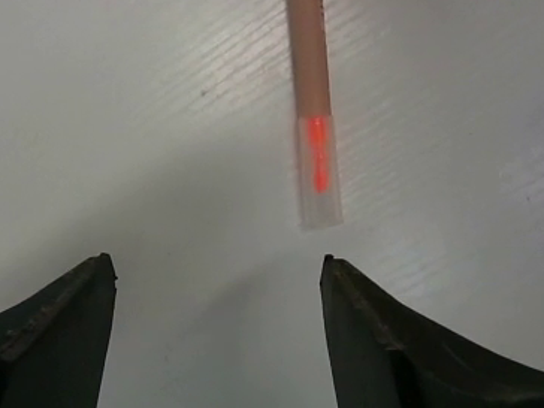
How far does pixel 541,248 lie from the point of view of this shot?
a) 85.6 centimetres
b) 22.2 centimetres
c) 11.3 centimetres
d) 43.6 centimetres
b)
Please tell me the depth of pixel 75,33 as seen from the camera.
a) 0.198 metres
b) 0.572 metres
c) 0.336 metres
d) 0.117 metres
a)
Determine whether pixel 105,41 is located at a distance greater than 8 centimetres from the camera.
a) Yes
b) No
a)
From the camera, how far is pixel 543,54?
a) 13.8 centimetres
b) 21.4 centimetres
b)
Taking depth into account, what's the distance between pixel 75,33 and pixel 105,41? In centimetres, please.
1.1 centimetres
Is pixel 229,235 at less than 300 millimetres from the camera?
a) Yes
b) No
a)
